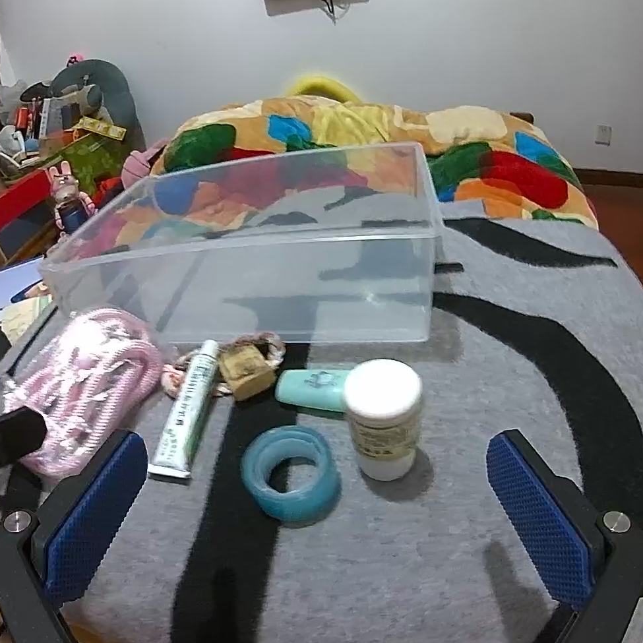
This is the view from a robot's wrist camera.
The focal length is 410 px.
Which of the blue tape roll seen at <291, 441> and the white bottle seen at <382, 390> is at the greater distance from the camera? the blue tape roll
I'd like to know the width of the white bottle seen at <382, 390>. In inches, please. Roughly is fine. ~1 in
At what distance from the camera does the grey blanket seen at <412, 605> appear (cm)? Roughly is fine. ~12 cm
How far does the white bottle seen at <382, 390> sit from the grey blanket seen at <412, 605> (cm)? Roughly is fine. ~8 cm
